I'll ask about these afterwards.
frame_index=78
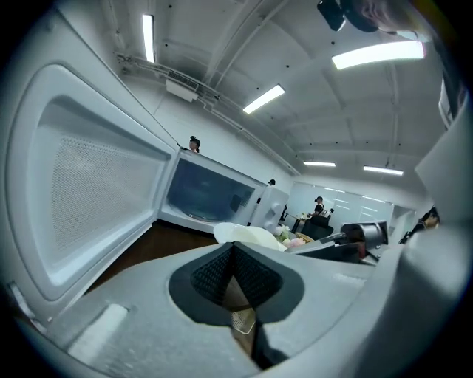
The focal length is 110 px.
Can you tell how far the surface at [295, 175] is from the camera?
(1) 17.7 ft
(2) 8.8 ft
(1)
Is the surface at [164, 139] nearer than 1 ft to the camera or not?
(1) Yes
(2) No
(1)
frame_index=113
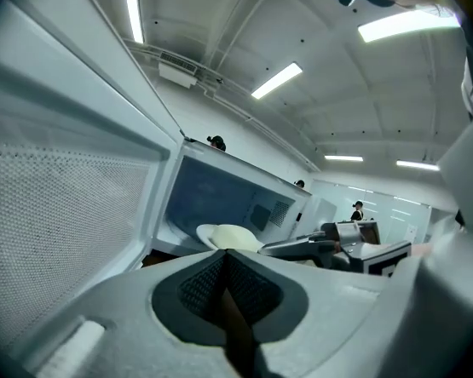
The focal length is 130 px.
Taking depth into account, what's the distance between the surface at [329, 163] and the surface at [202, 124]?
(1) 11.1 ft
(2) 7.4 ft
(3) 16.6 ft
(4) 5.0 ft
(3)
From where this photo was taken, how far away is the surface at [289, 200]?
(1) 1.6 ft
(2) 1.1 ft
(2)
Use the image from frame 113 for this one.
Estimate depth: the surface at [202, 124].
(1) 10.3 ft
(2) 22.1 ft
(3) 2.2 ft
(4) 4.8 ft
(1)
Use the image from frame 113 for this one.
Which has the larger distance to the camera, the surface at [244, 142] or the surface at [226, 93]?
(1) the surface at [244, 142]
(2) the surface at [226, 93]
(1)
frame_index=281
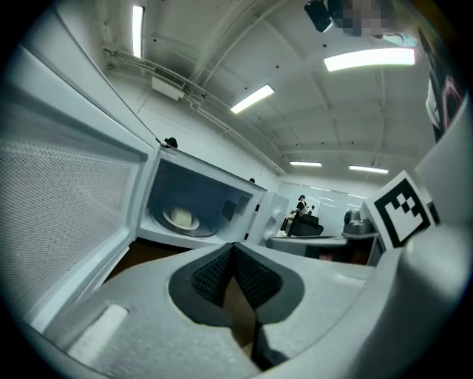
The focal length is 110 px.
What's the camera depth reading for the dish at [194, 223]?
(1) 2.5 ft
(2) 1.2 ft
(2)
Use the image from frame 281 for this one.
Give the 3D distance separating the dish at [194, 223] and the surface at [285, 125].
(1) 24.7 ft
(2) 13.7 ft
(2)
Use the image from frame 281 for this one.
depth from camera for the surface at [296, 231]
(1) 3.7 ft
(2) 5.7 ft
(2)
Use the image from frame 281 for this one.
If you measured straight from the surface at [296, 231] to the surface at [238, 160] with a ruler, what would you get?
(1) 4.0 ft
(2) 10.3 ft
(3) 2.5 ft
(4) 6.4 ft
(2)
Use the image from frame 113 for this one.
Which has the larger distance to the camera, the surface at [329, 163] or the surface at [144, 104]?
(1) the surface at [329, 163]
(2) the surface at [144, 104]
(1)
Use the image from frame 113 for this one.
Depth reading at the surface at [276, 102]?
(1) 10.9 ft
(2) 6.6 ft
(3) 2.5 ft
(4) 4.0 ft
(1)
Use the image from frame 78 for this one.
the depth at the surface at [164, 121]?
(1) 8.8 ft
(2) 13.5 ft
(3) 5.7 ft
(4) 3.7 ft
(1)
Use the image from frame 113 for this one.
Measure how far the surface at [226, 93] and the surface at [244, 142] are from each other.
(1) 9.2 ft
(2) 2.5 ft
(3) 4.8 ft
(3)
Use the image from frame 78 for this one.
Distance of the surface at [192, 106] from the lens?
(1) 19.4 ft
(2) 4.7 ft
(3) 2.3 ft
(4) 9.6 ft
(4)
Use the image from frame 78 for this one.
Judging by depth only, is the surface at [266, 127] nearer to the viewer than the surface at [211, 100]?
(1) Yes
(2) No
(2)
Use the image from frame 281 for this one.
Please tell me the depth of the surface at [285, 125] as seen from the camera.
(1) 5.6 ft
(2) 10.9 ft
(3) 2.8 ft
(2)
